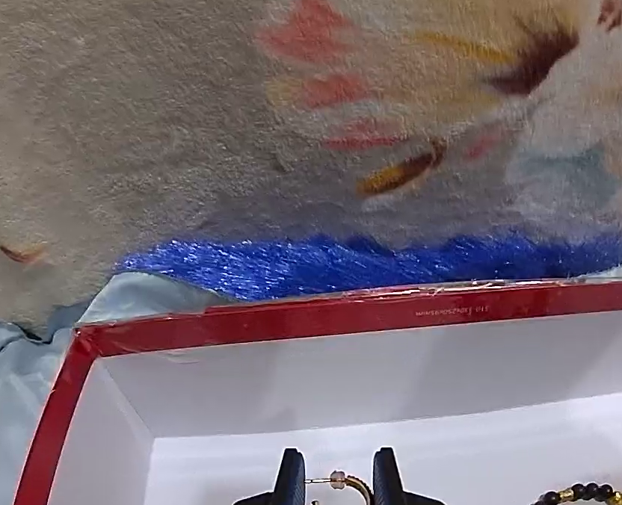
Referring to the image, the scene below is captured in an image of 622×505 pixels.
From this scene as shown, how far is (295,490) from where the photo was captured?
0.094 metres

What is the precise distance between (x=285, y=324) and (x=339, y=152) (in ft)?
0.381

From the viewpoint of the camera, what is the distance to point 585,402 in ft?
0.710

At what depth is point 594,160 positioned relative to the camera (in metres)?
0.251

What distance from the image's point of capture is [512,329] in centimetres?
18.5

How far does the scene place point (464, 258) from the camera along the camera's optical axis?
0.307 meters

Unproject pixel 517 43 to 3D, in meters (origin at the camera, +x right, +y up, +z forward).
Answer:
(0.102, 0.113, 0.204)

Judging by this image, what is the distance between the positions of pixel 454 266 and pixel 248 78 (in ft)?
0.599

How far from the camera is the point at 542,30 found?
19.7 centimetres

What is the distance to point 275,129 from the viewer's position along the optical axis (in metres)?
0.248

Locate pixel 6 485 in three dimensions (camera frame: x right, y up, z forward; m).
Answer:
(-0.188, -0.128, 0.207)

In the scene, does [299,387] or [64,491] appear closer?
[64,491]

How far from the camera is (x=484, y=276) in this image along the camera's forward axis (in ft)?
1.002

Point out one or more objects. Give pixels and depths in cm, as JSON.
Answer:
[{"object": "grey floral blanket", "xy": [261, 43], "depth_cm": 21.2}, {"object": "red box", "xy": [37, 454], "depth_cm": 13.6}]

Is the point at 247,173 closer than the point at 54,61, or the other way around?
the point at 54,61

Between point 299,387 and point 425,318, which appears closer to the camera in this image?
point 425,318

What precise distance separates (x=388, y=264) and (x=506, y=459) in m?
0.148

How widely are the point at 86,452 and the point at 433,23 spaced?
9.89 inches
